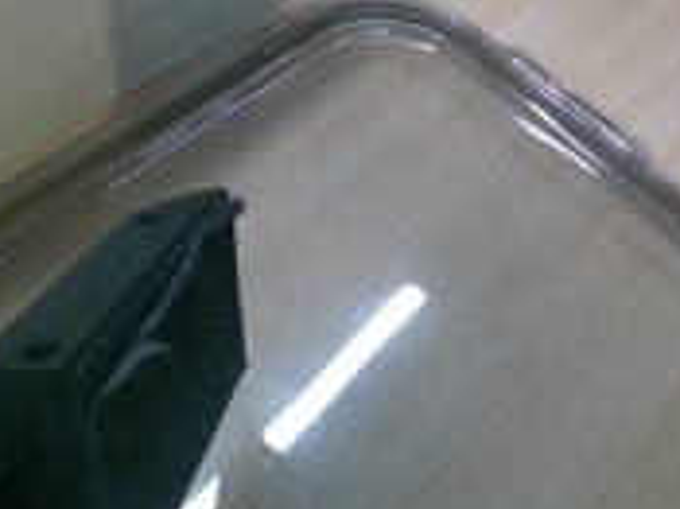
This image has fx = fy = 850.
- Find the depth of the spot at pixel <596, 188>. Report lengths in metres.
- Approx. 0.173 metres.
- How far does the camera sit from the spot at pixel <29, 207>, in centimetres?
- Approx. 15.6 centimetres.
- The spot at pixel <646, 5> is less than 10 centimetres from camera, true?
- Nope.
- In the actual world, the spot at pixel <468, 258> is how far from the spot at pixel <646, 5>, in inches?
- Approx. 3.6 inches.
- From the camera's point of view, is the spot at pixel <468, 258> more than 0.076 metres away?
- Yep.
